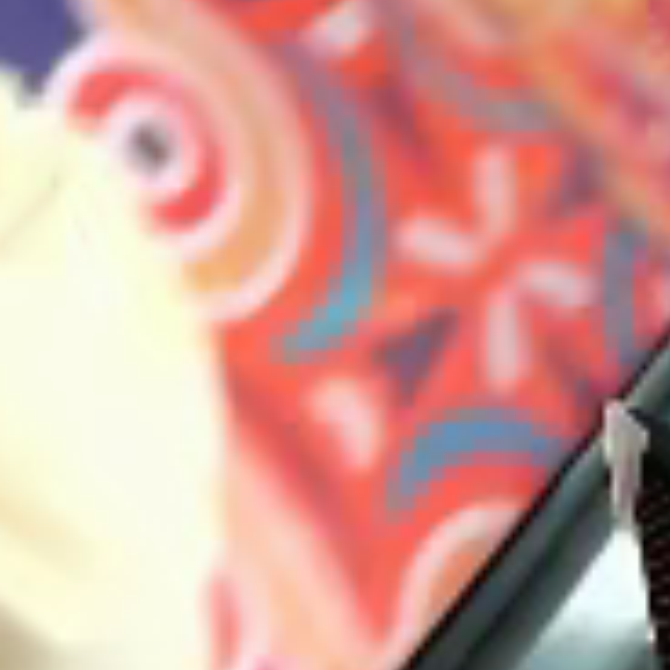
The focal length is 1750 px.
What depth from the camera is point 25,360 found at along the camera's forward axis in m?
0.56

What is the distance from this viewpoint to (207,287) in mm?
637

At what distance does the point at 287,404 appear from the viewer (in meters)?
0.65

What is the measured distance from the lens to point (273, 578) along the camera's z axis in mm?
632

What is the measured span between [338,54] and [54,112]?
0.15 meters

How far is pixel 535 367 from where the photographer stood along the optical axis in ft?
2.48

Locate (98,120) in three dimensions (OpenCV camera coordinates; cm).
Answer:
(-8.4, -7.6, 61.4)

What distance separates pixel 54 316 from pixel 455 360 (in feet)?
0.66

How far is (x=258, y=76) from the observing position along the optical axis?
0.67 metres

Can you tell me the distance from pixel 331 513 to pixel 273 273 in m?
0.09

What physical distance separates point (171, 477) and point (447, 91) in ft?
0.77

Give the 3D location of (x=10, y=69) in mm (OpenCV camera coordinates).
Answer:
(-111, -91, 592)

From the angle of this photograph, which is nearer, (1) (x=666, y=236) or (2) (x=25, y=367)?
(2) (x=25, y=367)

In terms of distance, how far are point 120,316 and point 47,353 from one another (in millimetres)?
39

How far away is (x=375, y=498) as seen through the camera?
0.67 metres

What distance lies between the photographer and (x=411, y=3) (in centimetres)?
74.7

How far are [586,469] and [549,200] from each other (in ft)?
0.39

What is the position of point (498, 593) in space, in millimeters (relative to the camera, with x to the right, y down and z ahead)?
(65, 103, 711)

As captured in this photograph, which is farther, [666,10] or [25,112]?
[666,10]

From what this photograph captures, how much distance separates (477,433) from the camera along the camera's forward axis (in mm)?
721
